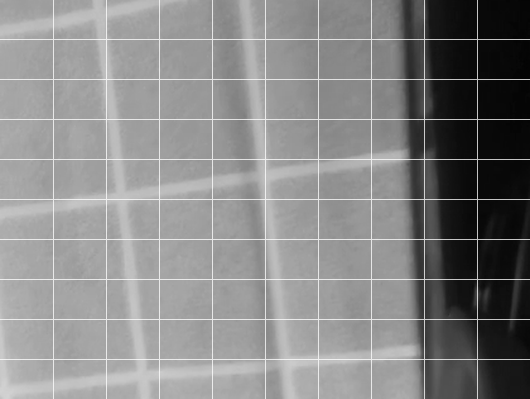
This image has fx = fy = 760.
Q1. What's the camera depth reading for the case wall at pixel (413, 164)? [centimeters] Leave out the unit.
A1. 19.1

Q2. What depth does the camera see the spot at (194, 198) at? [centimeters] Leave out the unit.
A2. 19.9

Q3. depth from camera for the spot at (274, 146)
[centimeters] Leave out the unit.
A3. 19.6

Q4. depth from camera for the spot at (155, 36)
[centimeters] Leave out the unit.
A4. 20.0

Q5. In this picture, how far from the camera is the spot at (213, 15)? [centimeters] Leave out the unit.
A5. 19.8

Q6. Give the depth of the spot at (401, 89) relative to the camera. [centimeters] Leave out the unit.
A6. 19.1

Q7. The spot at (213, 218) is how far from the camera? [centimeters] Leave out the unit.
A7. 19.8

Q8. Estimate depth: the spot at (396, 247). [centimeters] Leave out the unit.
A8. 19.2

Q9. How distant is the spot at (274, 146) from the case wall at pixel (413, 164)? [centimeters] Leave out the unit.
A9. 3.5

